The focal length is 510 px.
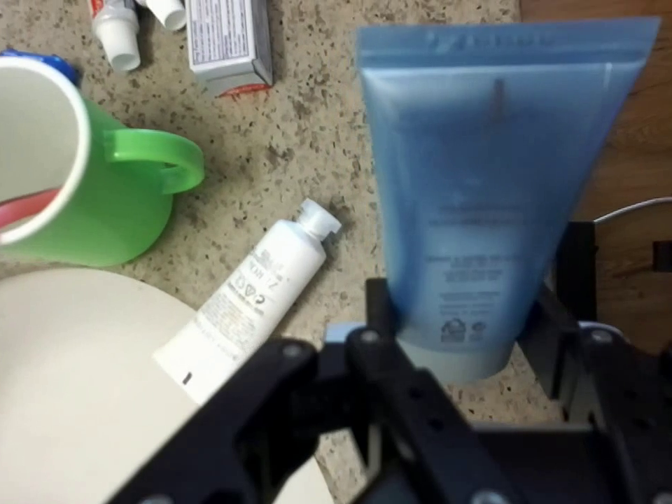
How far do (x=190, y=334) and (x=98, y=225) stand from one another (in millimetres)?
67

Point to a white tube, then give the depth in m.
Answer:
(250, 302), 0.245 m

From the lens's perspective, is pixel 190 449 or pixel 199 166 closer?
pixel 190 449

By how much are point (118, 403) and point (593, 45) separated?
0.276 m

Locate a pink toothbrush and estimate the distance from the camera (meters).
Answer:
(12, 211), 0.203 meters

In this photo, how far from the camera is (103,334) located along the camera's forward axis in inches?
11.29

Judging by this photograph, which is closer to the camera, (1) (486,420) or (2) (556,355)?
(2) (556,355)

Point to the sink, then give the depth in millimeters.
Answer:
(47, 399), 287 millimeters

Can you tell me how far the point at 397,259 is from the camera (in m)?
0.130

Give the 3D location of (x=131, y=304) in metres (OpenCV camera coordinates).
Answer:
(-0.112, 0.029, 0.287)

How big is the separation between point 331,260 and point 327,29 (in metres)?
0.132

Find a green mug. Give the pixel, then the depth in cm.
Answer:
[131, 204], 23.9 cm

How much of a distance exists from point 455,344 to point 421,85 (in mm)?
83

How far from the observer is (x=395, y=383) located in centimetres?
9.9

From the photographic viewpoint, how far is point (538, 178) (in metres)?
0.102

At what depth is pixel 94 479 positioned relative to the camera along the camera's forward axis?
0.902 ft

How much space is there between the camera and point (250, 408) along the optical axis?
99 mm

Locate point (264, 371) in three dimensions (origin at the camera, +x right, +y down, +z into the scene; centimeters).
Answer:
(-1.5, 2.6, 11.1)

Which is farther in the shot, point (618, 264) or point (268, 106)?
point (618, 264)

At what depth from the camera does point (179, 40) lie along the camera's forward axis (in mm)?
304

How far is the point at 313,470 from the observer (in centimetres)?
25.4
